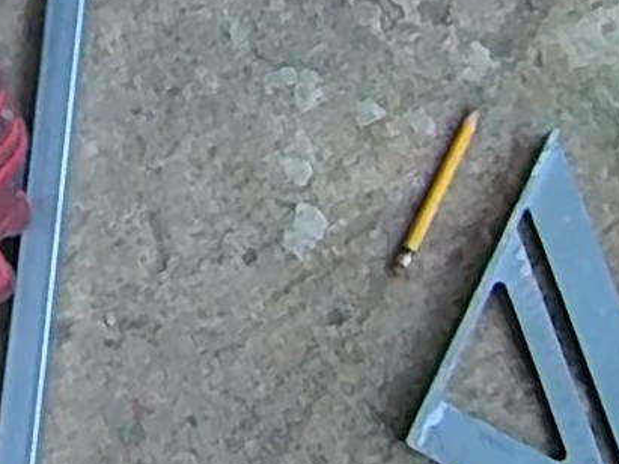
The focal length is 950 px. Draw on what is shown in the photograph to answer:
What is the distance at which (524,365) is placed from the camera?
49.7cm

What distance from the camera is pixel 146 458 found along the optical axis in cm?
48.1

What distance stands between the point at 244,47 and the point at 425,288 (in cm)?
16.4

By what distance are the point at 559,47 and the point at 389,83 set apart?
3.82 inches

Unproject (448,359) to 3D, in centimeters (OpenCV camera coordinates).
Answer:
(6.9, 6.4, 48.9)

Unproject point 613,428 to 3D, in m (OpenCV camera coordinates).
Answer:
(0.150, 0.097, 0.491)

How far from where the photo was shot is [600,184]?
51.7cm

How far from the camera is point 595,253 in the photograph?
50.4cm

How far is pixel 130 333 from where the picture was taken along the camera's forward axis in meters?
0.490

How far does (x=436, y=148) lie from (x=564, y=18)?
0.105 metres

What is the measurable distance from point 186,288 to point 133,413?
6.9cm

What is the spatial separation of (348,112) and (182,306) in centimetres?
13.8

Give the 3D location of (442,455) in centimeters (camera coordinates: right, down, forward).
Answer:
(6.5, 11.0, 48.3)

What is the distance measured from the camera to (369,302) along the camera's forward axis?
0.500 meters

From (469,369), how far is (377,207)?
3.78 inches

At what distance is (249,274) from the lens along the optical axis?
0.500 metres

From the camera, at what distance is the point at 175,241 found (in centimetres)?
50.0

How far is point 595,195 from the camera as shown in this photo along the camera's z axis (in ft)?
1.692
